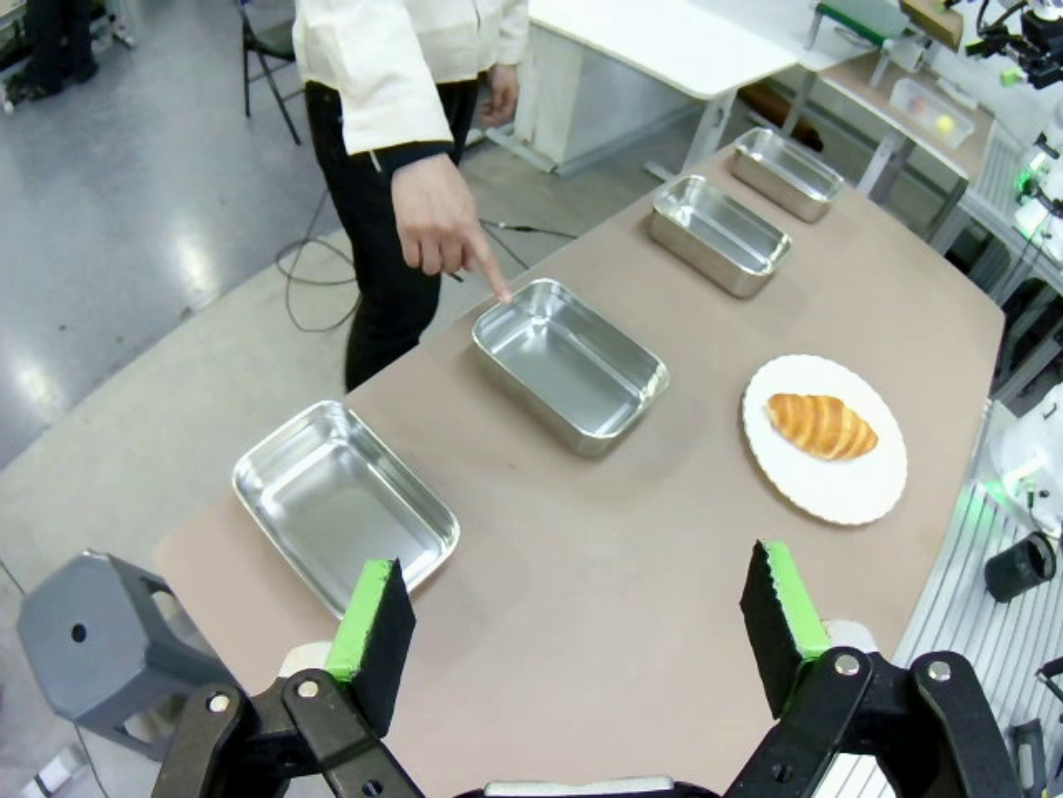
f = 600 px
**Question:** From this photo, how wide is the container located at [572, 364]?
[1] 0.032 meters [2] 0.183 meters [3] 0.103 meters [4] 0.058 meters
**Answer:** [2] 0.183 meters

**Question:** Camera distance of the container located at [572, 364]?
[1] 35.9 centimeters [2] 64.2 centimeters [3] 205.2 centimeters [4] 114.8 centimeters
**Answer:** [2] 64.2 centimeters

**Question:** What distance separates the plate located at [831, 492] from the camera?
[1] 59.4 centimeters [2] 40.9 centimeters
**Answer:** [1] 59.4 centimeters

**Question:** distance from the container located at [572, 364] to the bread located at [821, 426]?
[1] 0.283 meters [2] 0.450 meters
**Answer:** [1] 0.283 meters

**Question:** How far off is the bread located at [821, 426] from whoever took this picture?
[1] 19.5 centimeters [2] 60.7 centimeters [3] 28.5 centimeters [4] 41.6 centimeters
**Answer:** [2] 60.7 centimeters

